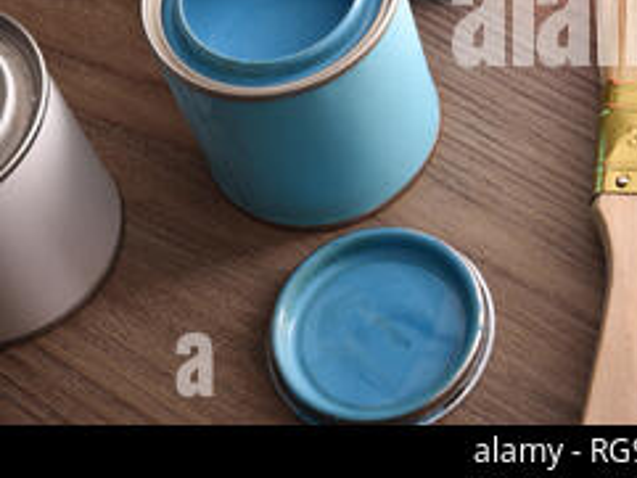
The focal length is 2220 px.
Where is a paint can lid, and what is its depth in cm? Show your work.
Pixel: (381, 331)
Endpoints: (270, 363), (490, 299)
Size in the image = sqrt((490 - 270)^2 + (363 - 299)^2) = 229 px
Real size ≈ 6.0 cm
Distance from the camera = focal length * real size / size in the image = 2220 * 6.0 / 229 = 58.2 cm
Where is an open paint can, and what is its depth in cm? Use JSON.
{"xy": [294, 54], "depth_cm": 57.2}
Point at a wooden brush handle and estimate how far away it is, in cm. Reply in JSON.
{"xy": [635, 305], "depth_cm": 57.6}
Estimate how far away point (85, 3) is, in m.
0.658
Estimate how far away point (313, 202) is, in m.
0.603
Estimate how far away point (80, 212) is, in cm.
58.6
